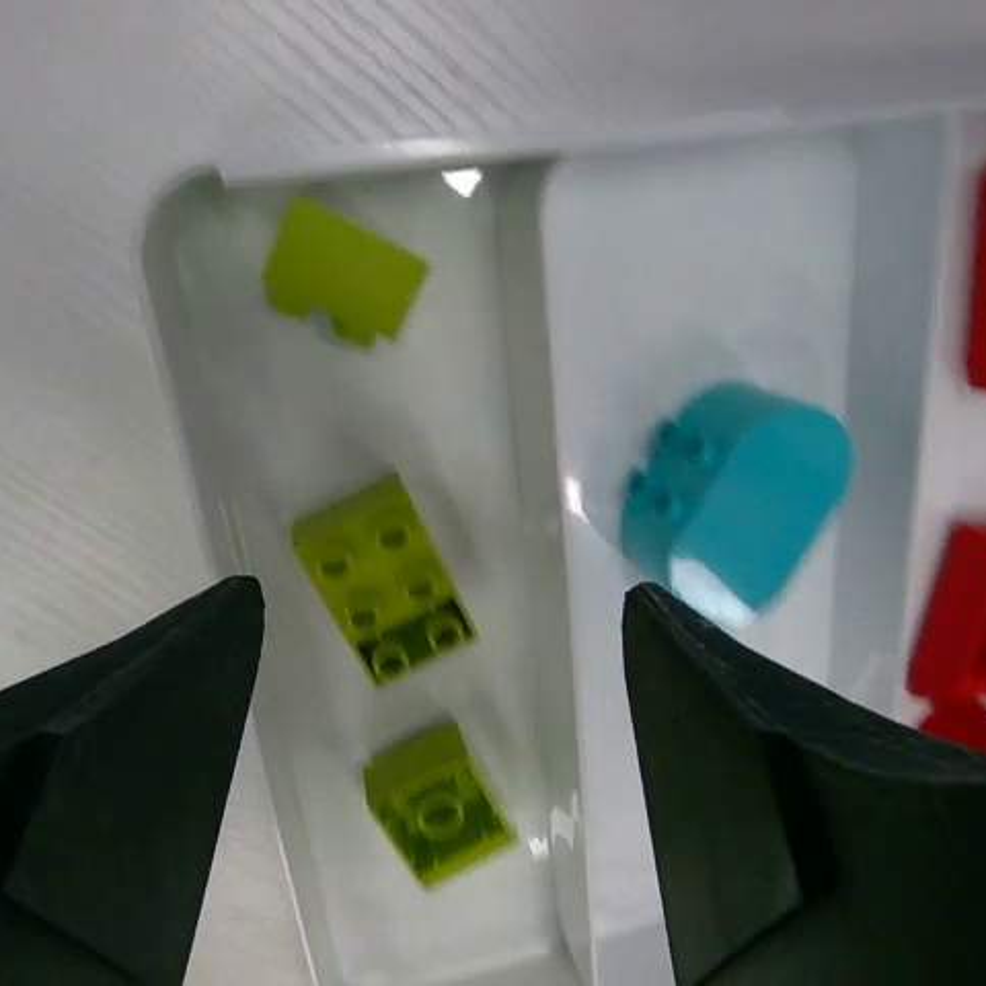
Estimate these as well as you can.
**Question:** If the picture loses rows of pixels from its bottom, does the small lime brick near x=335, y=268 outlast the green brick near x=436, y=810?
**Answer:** Yes

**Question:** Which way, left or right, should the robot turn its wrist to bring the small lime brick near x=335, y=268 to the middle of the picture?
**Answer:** Left

